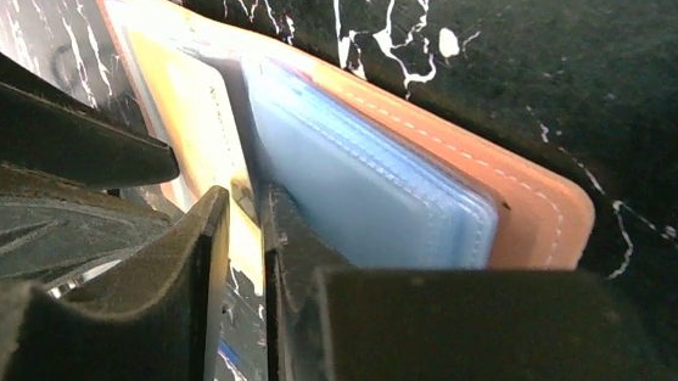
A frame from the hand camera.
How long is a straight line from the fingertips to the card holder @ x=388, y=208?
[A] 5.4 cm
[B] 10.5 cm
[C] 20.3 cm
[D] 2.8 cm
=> [A]
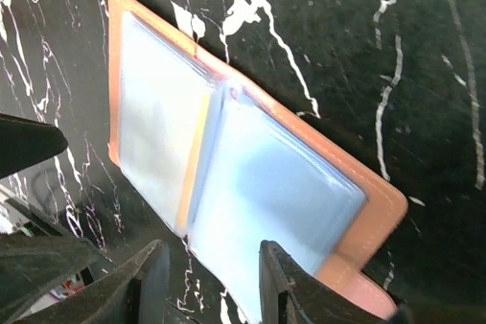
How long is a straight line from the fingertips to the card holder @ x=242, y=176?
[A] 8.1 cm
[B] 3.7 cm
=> [B]
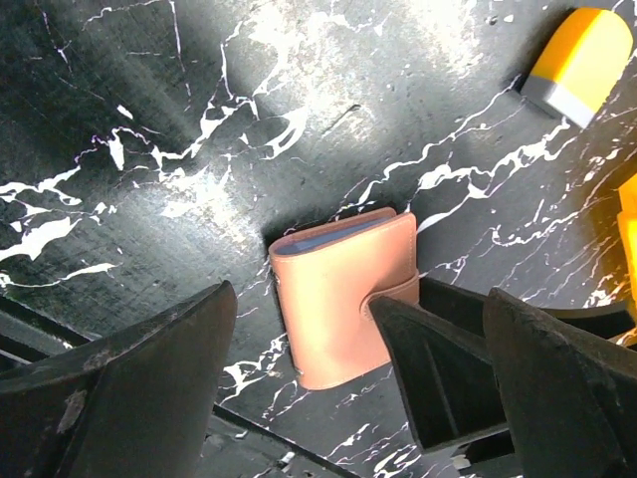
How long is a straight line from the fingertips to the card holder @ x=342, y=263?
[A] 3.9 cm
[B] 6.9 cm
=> [B]
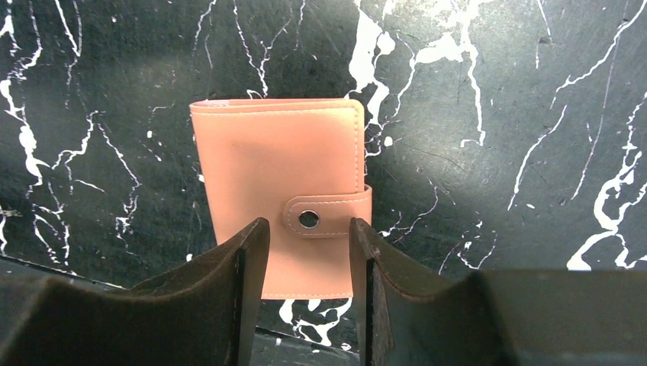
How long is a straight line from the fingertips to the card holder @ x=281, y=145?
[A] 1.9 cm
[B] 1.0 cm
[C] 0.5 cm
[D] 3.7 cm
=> [D]
